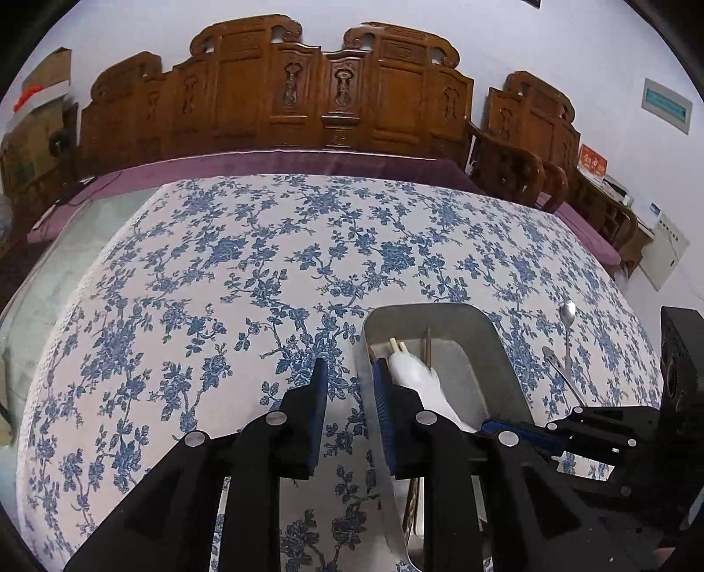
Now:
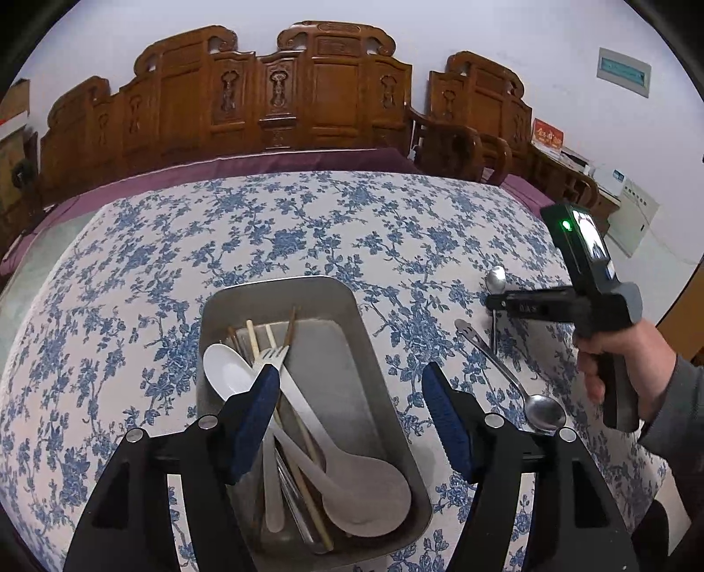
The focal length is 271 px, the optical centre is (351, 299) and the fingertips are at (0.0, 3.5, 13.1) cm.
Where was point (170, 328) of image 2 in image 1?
[288, 336]
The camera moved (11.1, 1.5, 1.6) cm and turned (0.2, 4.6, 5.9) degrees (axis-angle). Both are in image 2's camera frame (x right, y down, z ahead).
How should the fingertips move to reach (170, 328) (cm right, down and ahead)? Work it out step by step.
Match in image 1: (288, 336)
Lens distortion: too large to triangulate
Depth by eye ≈ 23.4 cm
Right of the camera ≈ -18.8 cm
Down from the camera ≈ 3.0 cm
Offset = (right, down, depth) - fingertips = (-18.8, 3.0, 23.4) - (0.0, 3.5, 13.1) = (-18.8, -0.5, 10.3) cm
Between the fingers? no
